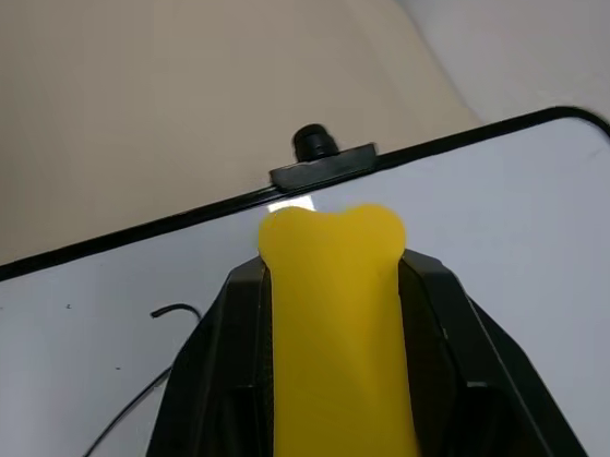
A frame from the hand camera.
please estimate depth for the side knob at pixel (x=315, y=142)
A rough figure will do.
13 cm
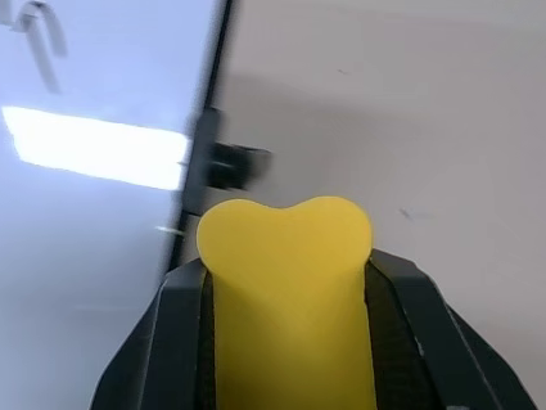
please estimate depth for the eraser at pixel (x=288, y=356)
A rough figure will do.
9 cm
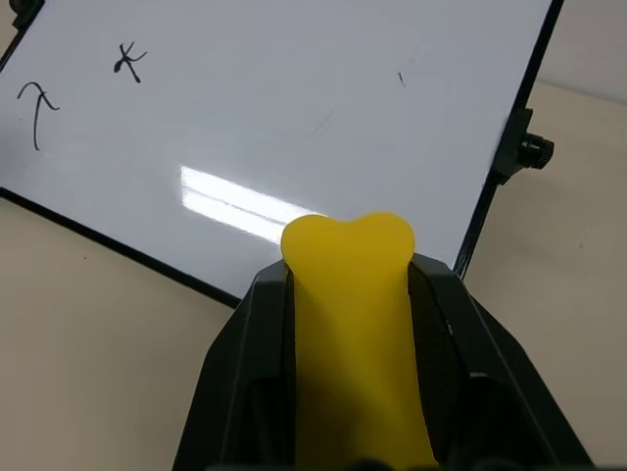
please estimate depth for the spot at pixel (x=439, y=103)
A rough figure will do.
18 cm
